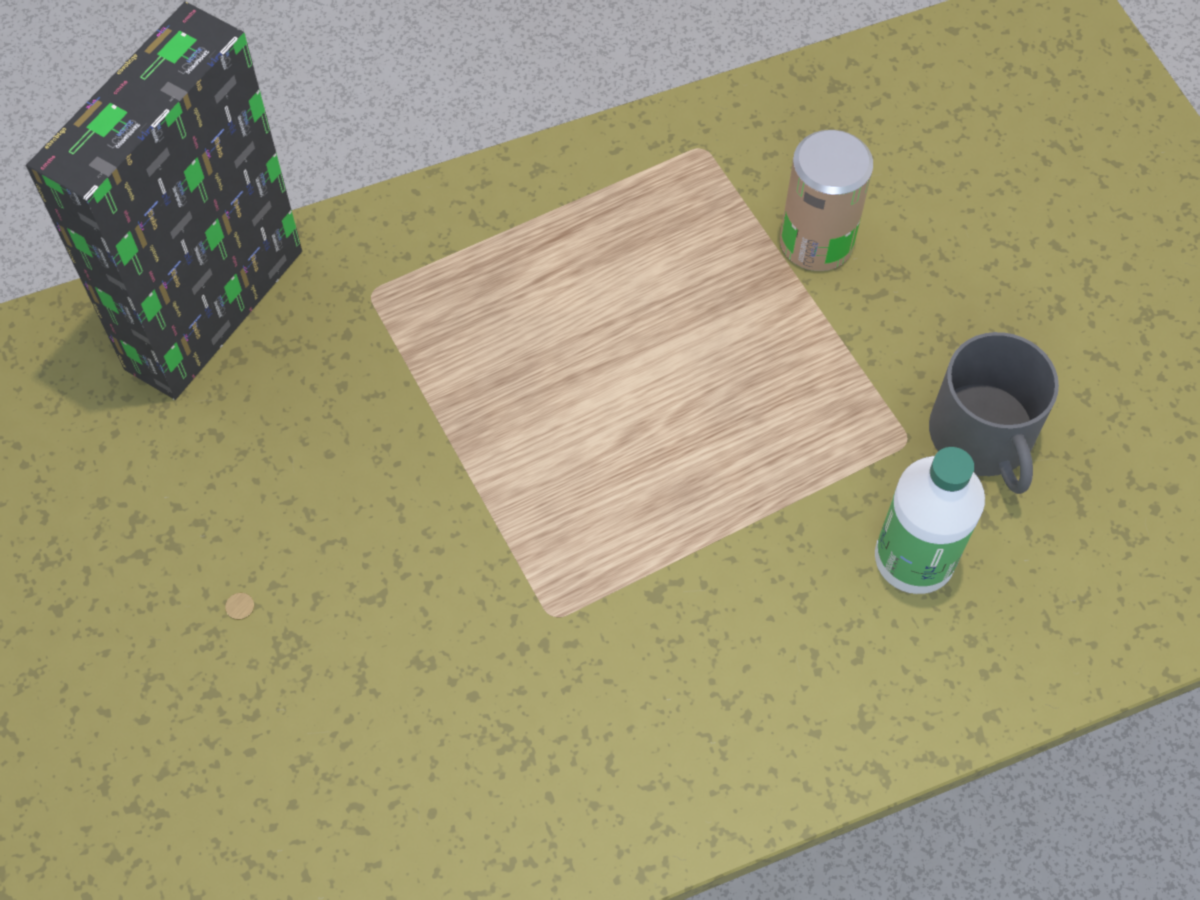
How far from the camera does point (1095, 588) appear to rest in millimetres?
1365

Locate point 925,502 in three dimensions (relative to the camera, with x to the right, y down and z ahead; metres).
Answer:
(0.240, 0.039, 1.254)

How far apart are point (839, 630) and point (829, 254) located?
13.30 inches

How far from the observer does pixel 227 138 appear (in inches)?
51.44

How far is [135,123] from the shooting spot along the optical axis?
121.4cm

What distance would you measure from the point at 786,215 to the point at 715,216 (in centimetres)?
8.3

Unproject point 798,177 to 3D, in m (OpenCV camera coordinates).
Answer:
(0.164, -0.225, 1.407)

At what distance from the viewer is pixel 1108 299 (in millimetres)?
1491

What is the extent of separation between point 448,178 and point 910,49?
45.9 cm

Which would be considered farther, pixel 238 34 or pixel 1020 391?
pixel 1020 391

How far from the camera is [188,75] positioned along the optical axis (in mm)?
1235

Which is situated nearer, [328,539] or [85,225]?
[85,225]

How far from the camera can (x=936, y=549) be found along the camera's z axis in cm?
128.5

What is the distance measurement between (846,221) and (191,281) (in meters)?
0.54

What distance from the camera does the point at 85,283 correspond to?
4.358 ft

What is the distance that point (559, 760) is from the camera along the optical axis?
129.7 cm

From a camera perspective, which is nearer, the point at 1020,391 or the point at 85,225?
the point at 85,225

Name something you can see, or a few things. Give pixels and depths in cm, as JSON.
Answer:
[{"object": "box", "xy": [172, 198], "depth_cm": 128.0}, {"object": "coin", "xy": [239, 606], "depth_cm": 135.2}]
